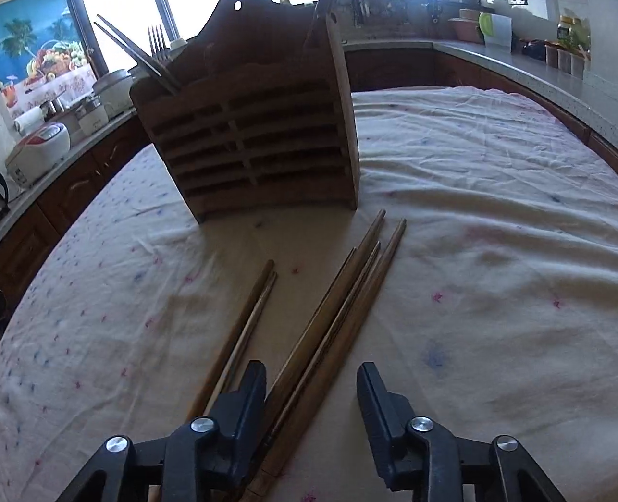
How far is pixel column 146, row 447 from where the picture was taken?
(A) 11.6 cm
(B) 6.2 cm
B
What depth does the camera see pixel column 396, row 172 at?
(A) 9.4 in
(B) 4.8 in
A
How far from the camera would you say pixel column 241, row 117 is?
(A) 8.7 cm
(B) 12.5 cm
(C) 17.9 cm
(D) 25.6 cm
C
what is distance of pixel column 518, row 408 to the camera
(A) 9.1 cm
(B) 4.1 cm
A
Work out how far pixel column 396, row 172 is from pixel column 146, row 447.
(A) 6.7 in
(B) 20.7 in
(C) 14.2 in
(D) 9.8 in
D
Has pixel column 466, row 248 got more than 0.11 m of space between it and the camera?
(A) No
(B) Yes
B
